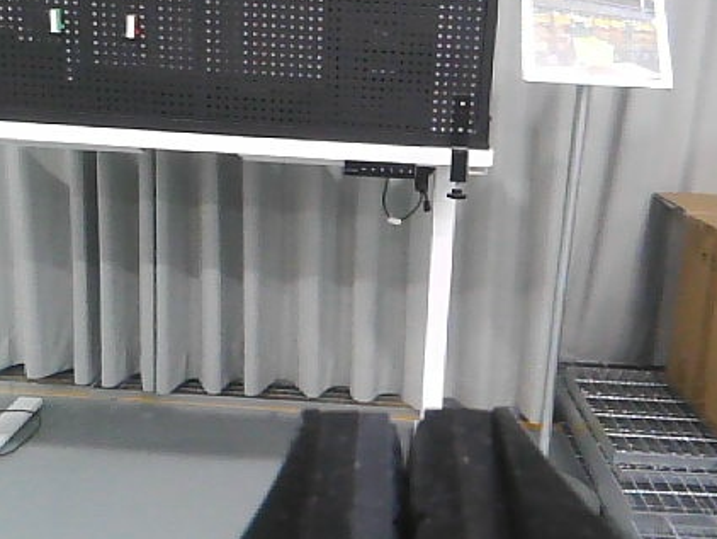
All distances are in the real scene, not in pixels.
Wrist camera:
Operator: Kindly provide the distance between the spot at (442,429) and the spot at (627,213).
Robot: Approximately 2.33 metres
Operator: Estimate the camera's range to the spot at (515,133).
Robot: Approximately 2.16 metres
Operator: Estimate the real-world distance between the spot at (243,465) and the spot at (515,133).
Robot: Approximately 1.08 metres
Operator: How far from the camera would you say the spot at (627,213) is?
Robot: Approximately 2.31 metres
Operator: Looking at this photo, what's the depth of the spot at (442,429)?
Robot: Approximately 0.11 metres
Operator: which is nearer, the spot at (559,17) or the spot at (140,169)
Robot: The spot at (559,17)
